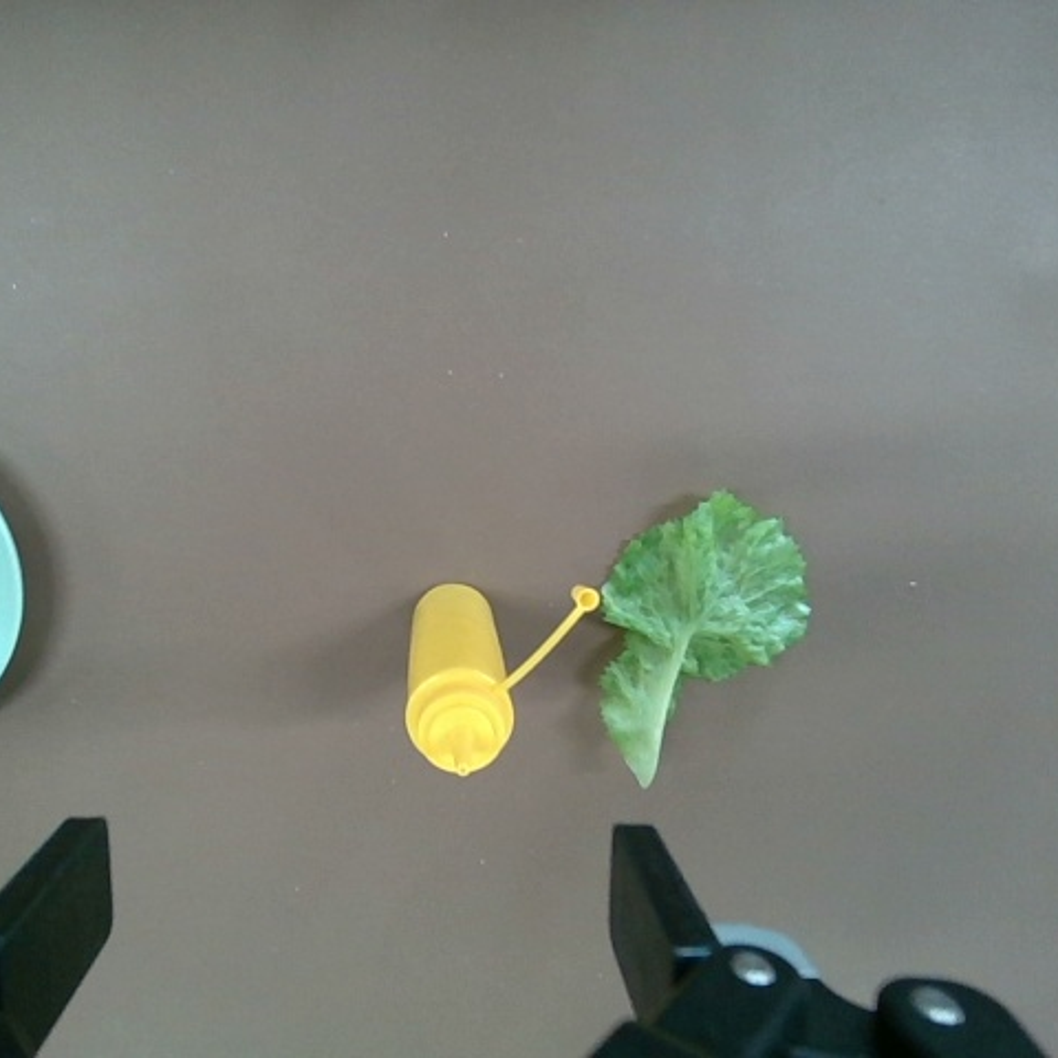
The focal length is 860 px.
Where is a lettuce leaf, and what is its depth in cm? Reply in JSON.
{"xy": [706, 589], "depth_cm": 48.5}
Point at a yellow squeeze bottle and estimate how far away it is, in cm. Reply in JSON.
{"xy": [459, 704], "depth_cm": 36.3}
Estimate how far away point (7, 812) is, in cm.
53.9
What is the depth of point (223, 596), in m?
0.508
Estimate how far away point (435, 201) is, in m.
0.459
